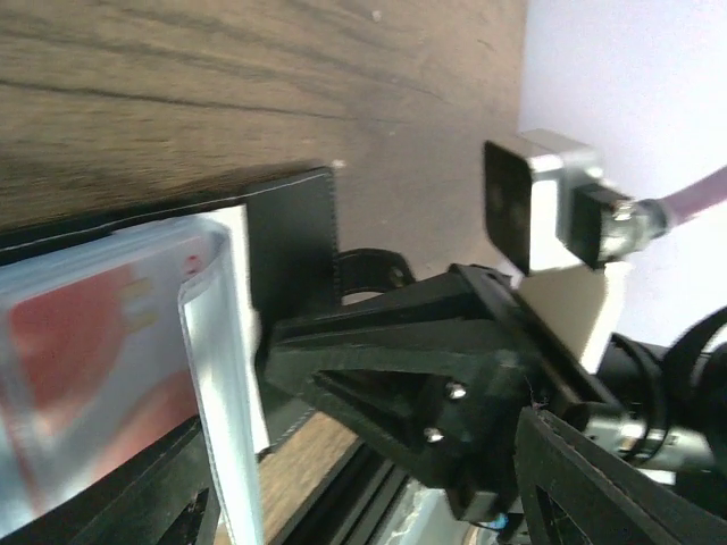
pixel <558, 355> camera distance (millimetres) = 152
pixel <41, 307> depth (from camera) (millimetres) = 80
pixel <194, 45> range from camera (millimetres) = 124
measured distance pixel <160, 414> to pixel <382, 187> (millimetres) = 172
pixel <60, 458> z-depth (millimetres) = 88
how much farther pixel <657, 332> is than pixel <382, 187> (millimetres) = 388
range to pixel <160, 414> (millimetres) = 108
